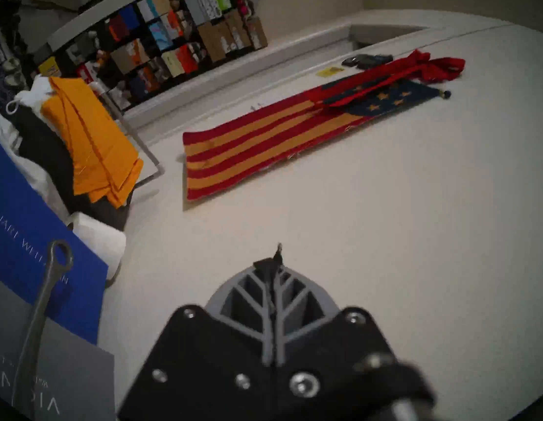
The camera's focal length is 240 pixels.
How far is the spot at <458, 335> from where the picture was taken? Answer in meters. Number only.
0.226

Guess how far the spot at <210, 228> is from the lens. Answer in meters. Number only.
0.481

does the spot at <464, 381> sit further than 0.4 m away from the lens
nope

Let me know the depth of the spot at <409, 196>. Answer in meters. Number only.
0.382

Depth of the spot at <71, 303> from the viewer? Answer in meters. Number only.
0.281

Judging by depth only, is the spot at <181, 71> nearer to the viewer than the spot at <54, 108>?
nope

